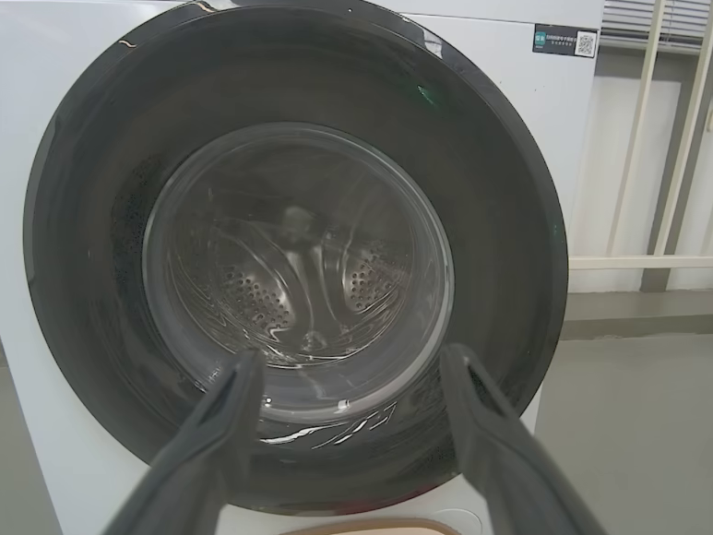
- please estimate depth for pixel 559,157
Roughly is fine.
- 47 centimeters.
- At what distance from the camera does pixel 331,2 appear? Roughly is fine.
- 37 centimeters.
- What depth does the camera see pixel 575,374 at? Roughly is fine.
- 129 centimeters.
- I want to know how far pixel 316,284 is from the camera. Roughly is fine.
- 51 centimeters.
